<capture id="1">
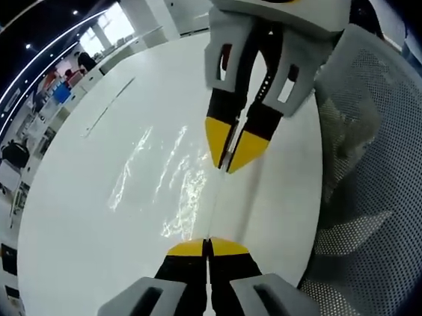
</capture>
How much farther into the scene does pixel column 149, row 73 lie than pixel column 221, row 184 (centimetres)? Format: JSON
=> {"answer_cm": 29.5}
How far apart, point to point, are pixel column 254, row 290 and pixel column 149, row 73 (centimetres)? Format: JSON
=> {"answer_cm": 61.7}
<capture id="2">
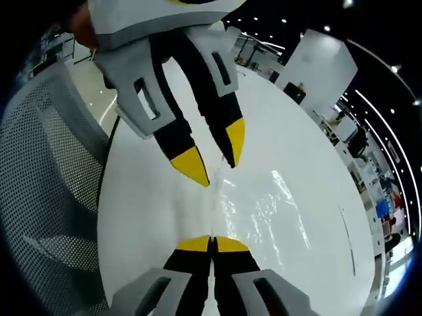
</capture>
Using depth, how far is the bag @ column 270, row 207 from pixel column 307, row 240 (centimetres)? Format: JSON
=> {"answer_cm": 11.4}
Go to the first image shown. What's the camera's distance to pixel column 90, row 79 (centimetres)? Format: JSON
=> {"answer_cm": 167.4}
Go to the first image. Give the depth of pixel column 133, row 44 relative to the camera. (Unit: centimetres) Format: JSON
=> {"answer_cm": 222.5}
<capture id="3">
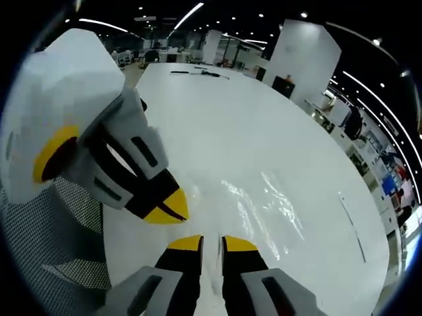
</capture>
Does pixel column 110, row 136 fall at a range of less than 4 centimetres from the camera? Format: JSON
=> {"answer": false}
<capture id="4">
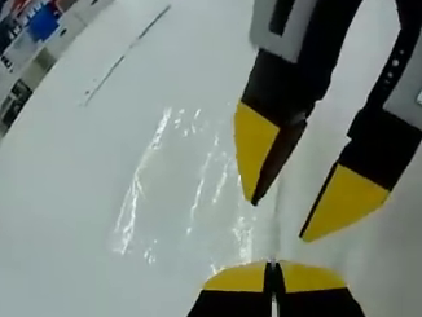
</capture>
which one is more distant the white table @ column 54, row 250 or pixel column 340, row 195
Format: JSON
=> {"answer": "white table @ column 54, row 250"}
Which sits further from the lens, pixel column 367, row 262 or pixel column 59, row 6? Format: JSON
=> {"answer": "pixel column 59, row 6"}
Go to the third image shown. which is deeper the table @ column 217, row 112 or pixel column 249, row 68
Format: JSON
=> {"answer": "pixel column 249, row 68"}
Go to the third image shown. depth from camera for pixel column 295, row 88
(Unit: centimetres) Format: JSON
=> {"answer_cm": 176.5}
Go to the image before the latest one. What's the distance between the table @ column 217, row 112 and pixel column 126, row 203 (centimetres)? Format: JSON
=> {"answer_cm": 39.2}
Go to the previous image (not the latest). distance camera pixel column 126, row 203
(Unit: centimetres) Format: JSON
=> {"answer_cm": 10.9}
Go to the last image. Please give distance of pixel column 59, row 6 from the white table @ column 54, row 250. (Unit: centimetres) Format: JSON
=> {"answer_cm": 377.7}
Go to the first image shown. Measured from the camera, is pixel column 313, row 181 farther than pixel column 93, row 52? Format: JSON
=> {"answer": false}
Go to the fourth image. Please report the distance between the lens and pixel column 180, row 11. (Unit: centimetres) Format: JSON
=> {"answer_cm": 50.7}
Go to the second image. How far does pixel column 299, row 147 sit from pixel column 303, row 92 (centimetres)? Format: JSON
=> {"answer_cm": 212.5}
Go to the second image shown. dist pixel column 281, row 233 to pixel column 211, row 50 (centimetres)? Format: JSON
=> {"answer_cm": 24.5}
